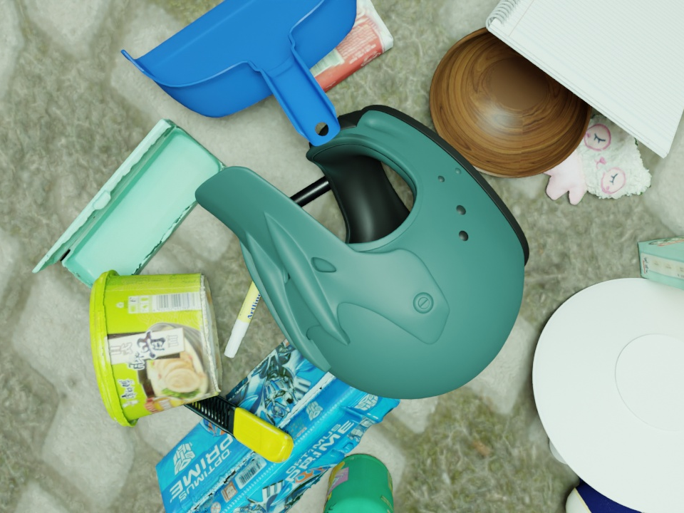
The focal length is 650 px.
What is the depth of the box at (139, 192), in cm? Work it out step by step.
Edge pixels: (196, 141), (79, 280)
True span ≈ 17.5 cm
Span in pixels = √((196 - 79)² + (280 - 141)²) = 182 px
Distance = focal length · true span / span in pixels = 650 · 17.5 / 182 = 62.5 cm
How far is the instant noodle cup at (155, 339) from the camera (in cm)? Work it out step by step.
Edge pixels: (133, 275), (133, 425)
True span ≈ 14.2 cm
Span in pixels = 425 - 275 = 150 px
Distance = focal length · true span / span in pixels = 650 · 14.2 / 150 = 61.5 cm
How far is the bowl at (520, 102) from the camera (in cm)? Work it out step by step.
Edge pixels: (436, 66), (565, 160)
True span ≈ 15.0 cm
Span in pixels = √((565 - 436)² + (160 - 66)²) = 160 px
Distance = focal length · true span / span in pixels = 650 · 15.0 / 160 = 60.9 cm
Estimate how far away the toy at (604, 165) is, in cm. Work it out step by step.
Edge pixels: (544, 172), (649, 172)
True span ≈ 10.4 cm
Span in pixels = 649 - 544 = 105 px
Distance = focal length · true span / span in pixels = 650 · 10.4 / 105 = 64.4 cm
